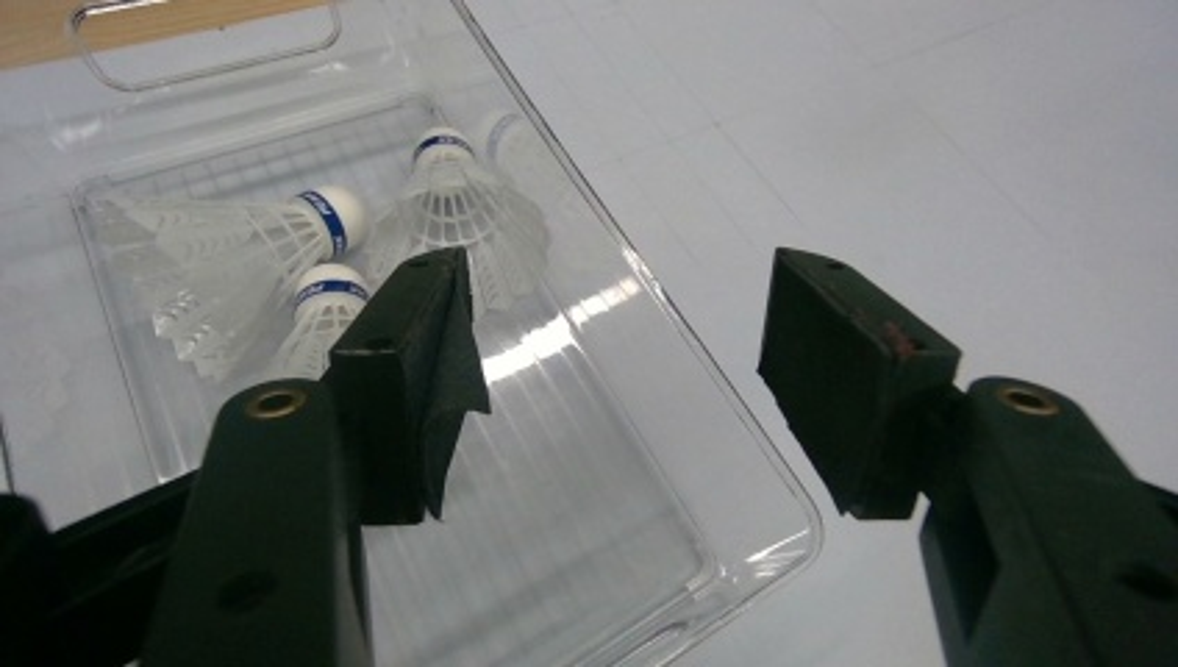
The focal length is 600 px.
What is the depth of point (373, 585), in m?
0.188
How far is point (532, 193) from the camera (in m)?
0.269
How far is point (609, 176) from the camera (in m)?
0.281
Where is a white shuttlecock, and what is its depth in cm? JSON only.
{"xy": [459, 207], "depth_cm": 23.7}
